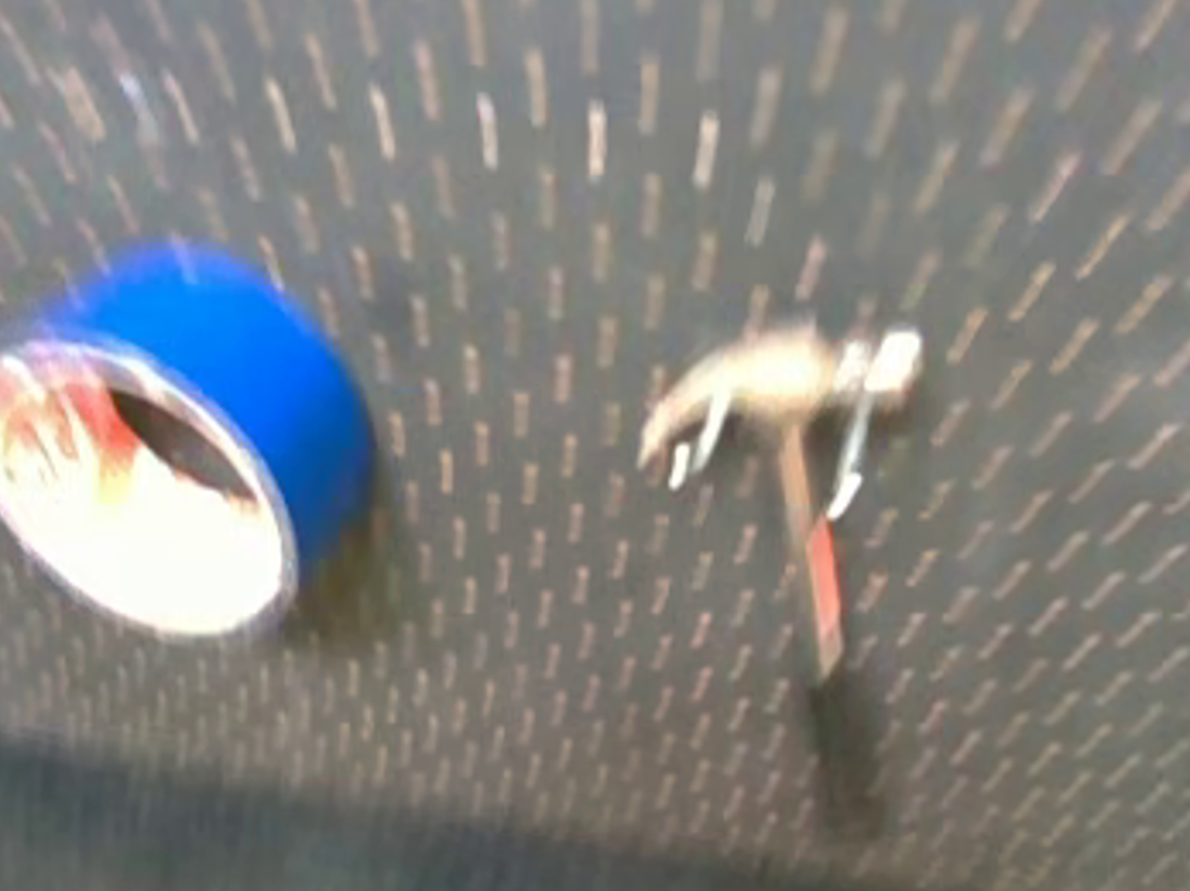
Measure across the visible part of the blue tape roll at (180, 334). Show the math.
Real size: about 10.0 cm
Edges: (53, 569), (305, 317)
Size in pixels = sqrt((305 - 53)^2 + (569 - 317)^2) = 356 px
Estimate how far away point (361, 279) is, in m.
0.285
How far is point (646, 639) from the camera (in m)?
0.361
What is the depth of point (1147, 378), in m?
0.261
